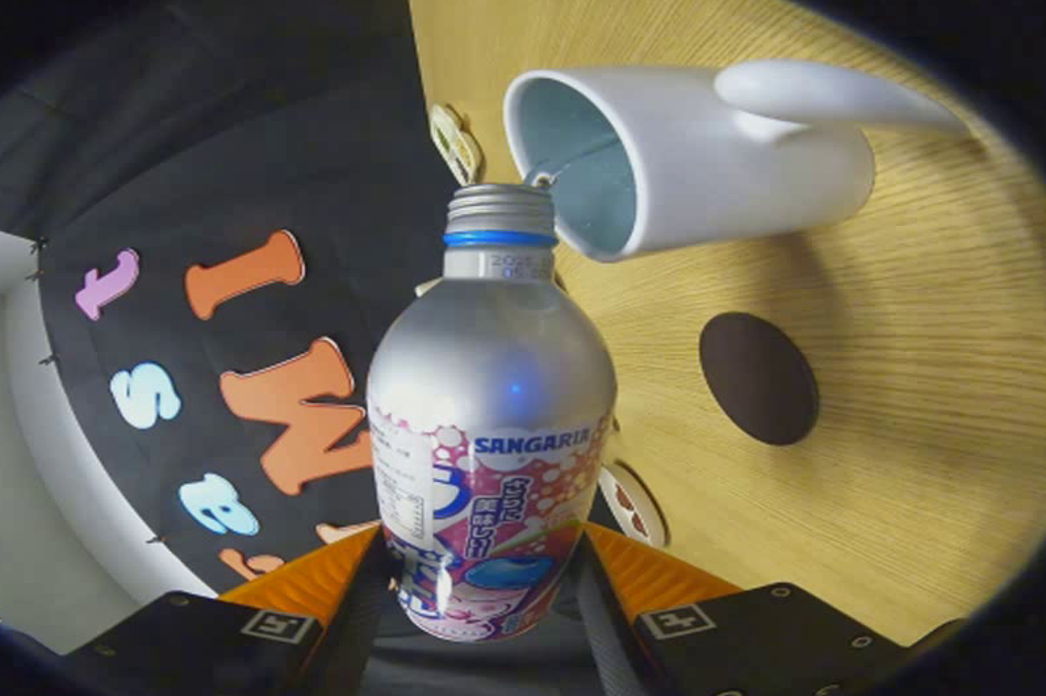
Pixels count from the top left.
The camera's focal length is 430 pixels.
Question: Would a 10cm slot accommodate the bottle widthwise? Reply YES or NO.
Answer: YES

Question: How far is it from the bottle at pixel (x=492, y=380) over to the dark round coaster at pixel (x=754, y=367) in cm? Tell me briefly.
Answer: The distance is about 19.6cm.

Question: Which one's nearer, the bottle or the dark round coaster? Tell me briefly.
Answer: That's the bottle.

